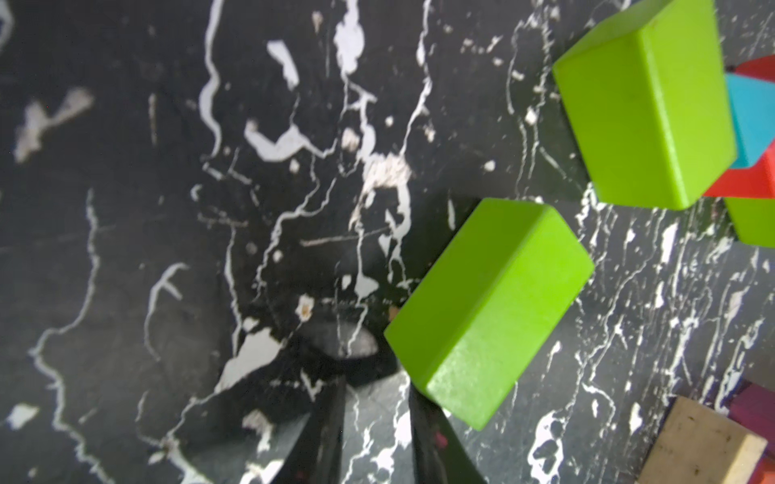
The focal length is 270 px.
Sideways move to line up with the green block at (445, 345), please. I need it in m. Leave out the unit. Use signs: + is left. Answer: -0.018
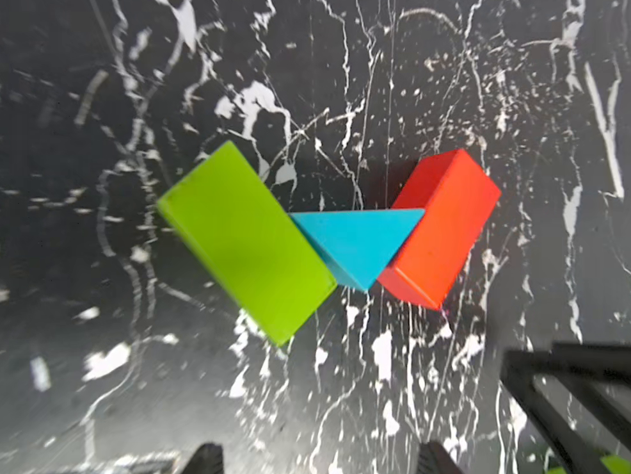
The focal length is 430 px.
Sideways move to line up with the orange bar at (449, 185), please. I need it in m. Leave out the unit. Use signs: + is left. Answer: -0.051
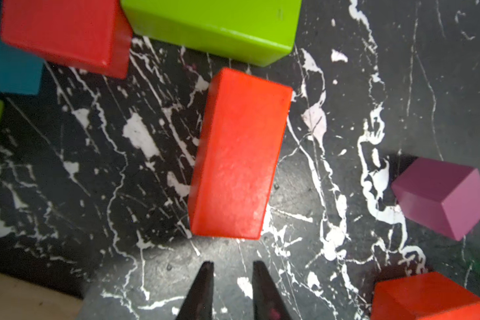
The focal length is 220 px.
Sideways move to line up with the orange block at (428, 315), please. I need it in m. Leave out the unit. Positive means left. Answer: -0.113
